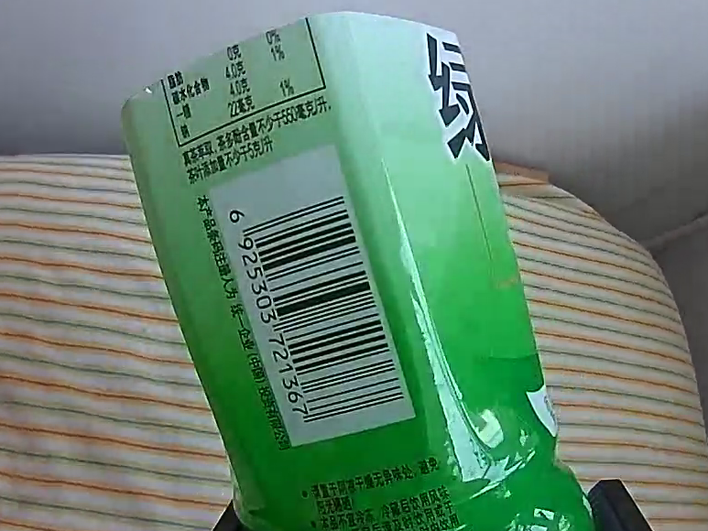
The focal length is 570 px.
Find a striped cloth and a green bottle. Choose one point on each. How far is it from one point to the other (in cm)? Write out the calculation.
Striped cloth: pixel (13, 450), depth ≈ 16.4 cm
Green bottle: pixel (318, 189), depth ≈ 7.3 cm
Offset across the image ≈ 15.3 cm
Depth offset = 16.4 - 7.3 = 9.1 cm
Distance = sqrt(offset across the image^2 + depth offset^2) = sqrt(15.3^2 + 9.1^2) = 17.8 cm
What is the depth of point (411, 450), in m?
0.082
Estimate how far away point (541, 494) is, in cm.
9.3
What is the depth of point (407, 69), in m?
0.075
